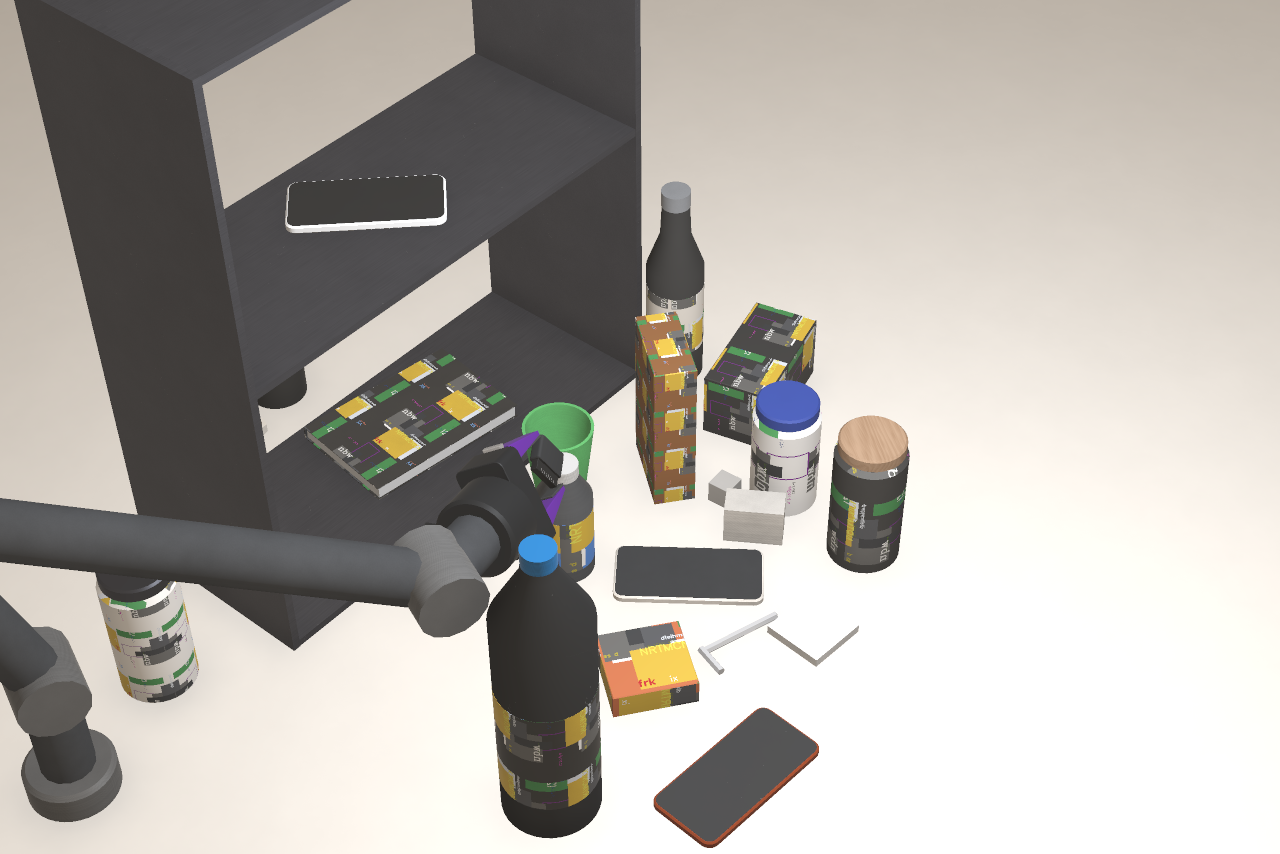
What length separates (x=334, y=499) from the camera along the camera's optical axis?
206.1 centimetres

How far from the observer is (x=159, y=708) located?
1877 mm

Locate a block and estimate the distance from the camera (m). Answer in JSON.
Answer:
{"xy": [754, 516], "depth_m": 2.001}

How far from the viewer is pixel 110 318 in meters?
1.802

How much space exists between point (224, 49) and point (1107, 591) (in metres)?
0.976

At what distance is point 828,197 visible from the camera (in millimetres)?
2437

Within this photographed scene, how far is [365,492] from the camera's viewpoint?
81.44 inches

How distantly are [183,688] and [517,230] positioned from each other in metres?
0.621

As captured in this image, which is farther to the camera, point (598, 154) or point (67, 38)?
point (598, 154)

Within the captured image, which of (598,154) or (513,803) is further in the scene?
(598,154)

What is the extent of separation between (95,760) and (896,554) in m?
0.763

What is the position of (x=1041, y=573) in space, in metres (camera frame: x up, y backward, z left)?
(-0.141, -1.995, -0.386)

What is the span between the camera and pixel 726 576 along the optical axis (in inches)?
78.04

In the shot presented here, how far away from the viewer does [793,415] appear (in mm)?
1969

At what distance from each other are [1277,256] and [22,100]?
1.527 m

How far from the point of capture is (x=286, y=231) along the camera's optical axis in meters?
1.876

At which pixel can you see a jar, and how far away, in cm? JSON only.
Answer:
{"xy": [867, 494], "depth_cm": 191.6}

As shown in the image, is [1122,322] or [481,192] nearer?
[481,192]

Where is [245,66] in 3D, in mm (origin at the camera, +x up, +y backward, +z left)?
(459, -2647, 503)
